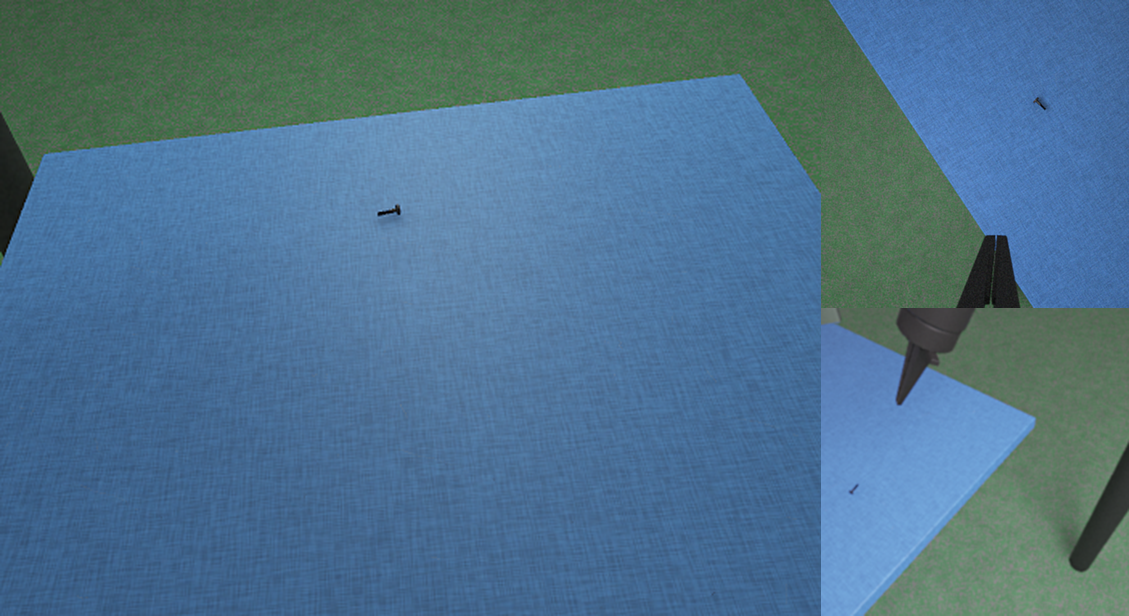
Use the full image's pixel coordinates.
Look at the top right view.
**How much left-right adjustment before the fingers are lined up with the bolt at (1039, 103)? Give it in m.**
Maybe 0.042 meters to the right.

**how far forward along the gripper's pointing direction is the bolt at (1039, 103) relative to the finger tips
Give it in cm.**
About 25.2 centimeters, forward only.

